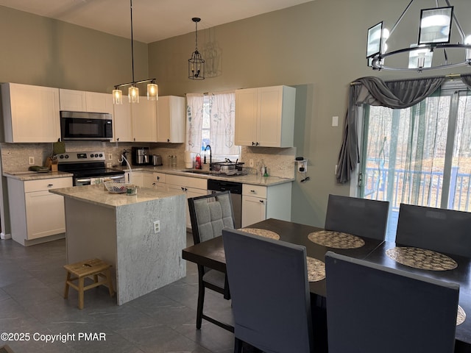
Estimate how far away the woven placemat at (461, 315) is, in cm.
135.5
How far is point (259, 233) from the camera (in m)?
2.438
